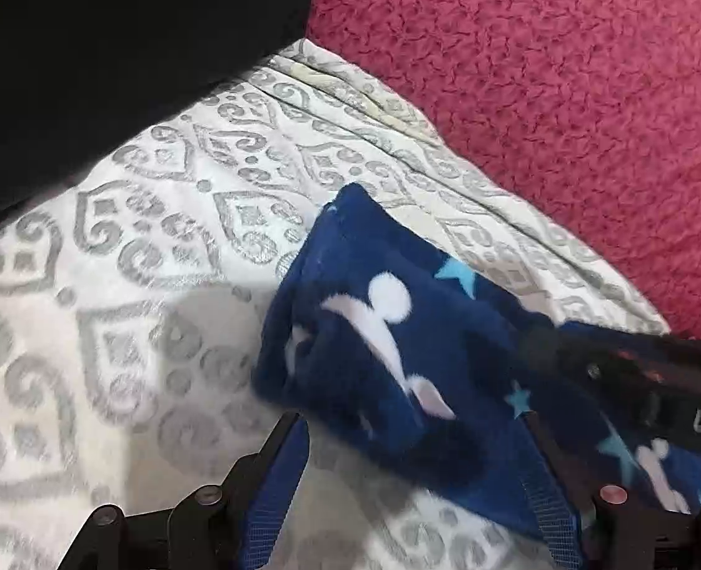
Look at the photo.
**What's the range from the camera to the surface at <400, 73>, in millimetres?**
390mm, roughly.

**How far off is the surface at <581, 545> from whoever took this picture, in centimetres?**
The camera is 5.3cm from the surface at <581, 545>.

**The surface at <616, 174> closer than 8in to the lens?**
No

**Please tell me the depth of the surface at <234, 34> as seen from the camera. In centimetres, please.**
The surface at <234, 34> sits about 29.7cm away.

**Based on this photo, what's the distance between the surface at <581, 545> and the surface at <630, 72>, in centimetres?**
That's roughly 45.0cm.

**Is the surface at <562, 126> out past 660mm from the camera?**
No

